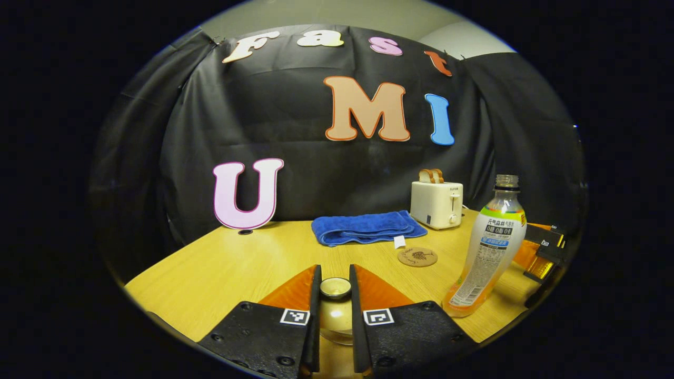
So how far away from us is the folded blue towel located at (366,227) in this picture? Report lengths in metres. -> 0.478 m
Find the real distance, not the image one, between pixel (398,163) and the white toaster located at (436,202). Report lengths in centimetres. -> 28.5 cm
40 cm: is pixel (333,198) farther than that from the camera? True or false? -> true
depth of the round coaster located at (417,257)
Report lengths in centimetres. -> 32.2 cm
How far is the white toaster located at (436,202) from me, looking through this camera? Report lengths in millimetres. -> 490 mm
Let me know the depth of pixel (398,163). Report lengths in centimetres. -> 70.0 cm
